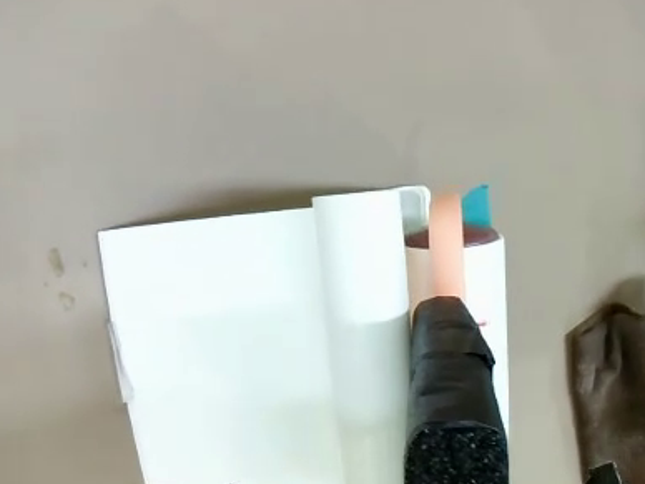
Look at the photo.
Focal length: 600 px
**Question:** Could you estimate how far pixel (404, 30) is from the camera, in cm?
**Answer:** 28.3 centimetres from the camera.

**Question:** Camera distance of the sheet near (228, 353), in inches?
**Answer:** Close to 7.9 inches.

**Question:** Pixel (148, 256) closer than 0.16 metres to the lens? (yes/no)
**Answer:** no

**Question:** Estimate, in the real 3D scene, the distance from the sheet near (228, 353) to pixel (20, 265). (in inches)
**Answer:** Roughly 3.2 inches.

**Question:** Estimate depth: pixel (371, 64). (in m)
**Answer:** The camera is 0.273 metres from pixel (371, 64).

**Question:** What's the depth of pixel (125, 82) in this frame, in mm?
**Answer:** The depth is 217 millimetres.

